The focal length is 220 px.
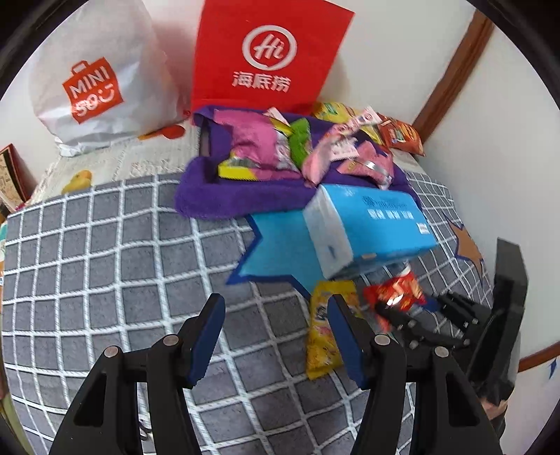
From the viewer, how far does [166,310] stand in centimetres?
16.2

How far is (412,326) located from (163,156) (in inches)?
14.07

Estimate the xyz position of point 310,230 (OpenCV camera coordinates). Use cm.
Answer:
(3.9, -1.5, 24.3)

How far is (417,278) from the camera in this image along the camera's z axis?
256 mm

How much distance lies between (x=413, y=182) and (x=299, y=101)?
30.1 cm

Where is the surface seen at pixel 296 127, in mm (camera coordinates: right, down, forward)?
(28, -156, 260)

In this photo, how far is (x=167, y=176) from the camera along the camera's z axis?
0.23 meters

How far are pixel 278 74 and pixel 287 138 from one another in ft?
0.47

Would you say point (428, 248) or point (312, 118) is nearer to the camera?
point (428, 248)

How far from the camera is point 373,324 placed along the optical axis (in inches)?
7.99

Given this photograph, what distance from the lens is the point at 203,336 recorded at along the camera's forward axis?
0.260 feet

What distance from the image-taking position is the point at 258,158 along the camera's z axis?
0.770ft

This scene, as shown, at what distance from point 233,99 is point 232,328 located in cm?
34.3

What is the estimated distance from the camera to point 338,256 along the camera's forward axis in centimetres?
19.7

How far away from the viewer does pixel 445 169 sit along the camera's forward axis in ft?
1.69

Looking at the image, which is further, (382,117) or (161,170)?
(382,117)

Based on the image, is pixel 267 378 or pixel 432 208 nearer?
pixel 267 378

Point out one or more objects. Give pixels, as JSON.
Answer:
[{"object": "white logo", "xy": [266, 56]}, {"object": "white plastic shopping bag", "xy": [102, 77]}]
